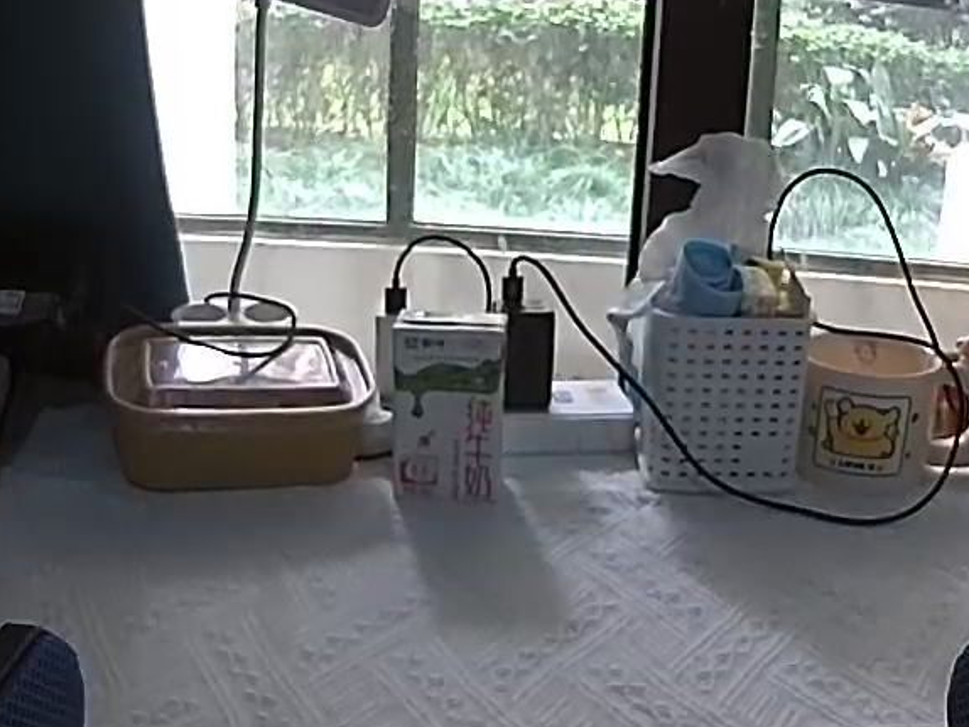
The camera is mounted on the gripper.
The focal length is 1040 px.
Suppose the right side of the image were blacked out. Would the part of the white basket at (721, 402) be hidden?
Yes.
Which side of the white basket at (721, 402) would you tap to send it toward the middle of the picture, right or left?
Right.
